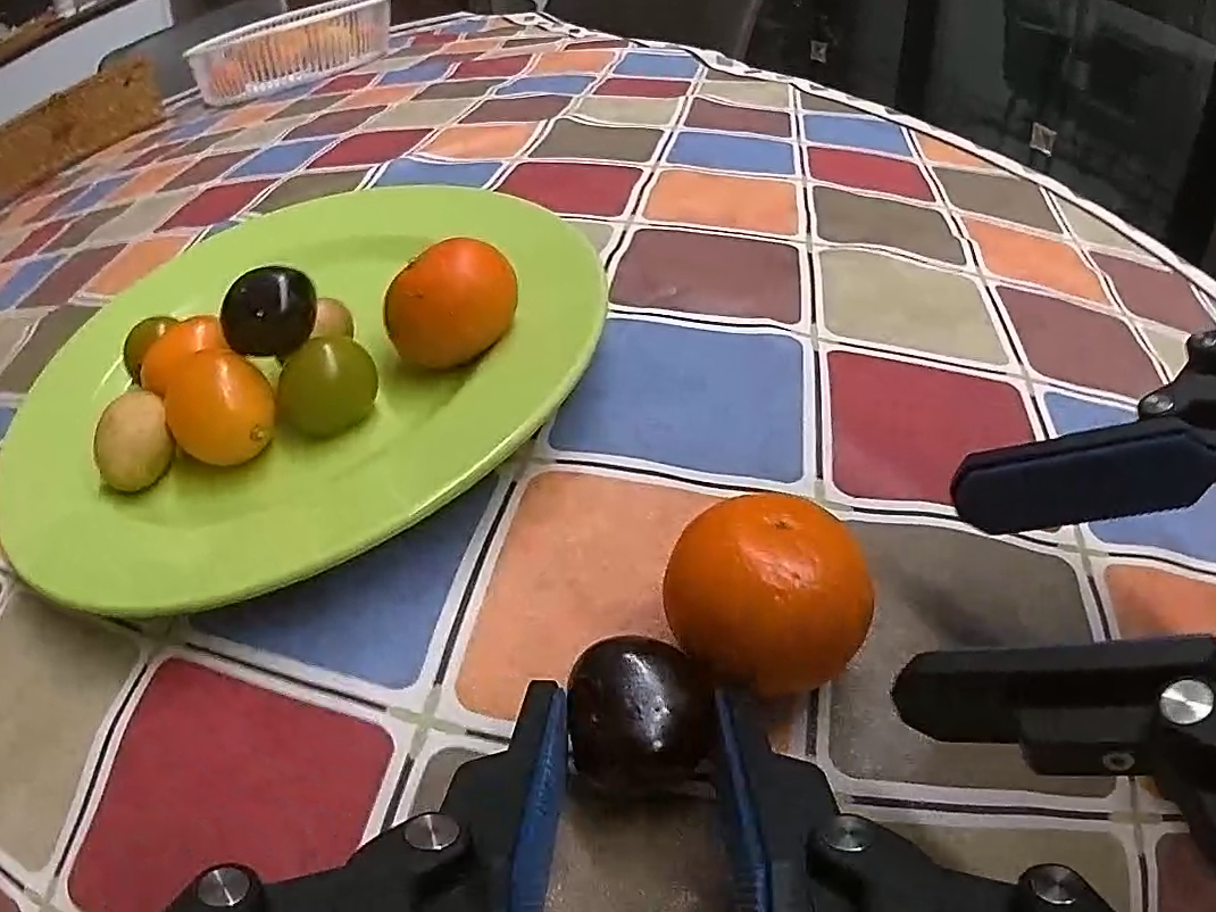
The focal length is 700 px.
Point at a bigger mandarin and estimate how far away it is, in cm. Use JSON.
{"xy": [768, 586], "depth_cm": 11.7}
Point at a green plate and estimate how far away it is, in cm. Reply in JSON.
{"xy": [206, 539], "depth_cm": 14.9}
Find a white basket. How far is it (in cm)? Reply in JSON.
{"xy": [250, 63], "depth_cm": 54.9}
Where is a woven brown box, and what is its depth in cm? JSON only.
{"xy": [106, 108], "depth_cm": 53.2}
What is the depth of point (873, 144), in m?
0.373
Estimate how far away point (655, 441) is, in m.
0.187
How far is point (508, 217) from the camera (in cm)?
24.5
